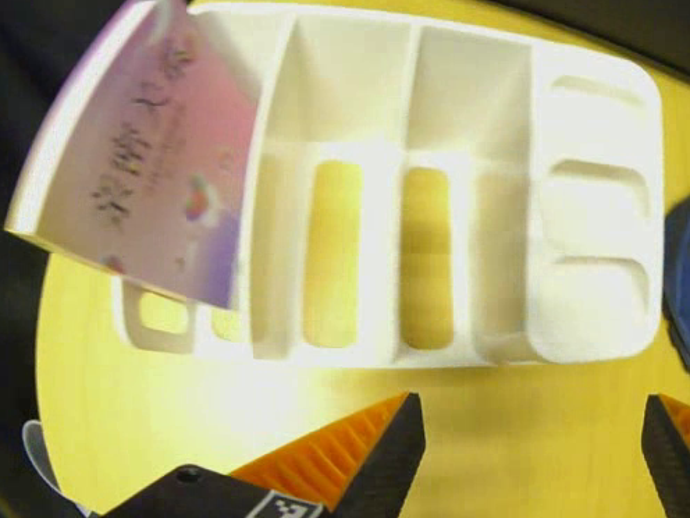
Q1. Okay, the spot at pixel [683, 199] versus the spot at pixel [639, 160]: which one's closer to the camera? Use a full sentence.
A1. When the spot at pixel [683, 199] and the spot at pixel [639, 160] are compared by distance to the camera, the closer is the spot at pixel [639, 160].

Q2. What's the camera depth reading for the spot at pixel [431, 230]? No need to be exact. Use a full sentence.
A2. Looking through the camera, the spot at pixel [431, 230] is about 41 centimetres away.

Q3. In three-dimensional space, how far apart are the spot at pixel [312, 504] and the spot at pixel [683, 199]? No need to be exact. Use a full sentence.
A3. From the spot at pixel [312, 504] to the spot at pixel [683, 199] it is 53 centimetres.

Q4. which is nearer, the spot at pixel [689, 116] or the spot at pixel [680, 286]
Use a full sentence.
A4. Of the spot at pixel [689, 116] and the spot at pixel [680, 286], the camera is closer to the spot at pixel [680, 286].

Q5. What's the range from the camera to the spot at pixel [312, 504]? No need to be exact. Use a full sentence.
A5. From the lens, the spot at pixel [312, 504] is about 9 centimetres away.

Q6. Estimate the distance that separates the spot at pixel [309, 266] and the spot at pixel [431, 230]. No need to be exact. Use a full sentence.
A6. The vector from the spot at pixel [309, 266] to the spot at pixel [431, 230] has a length of 12 centimetres.

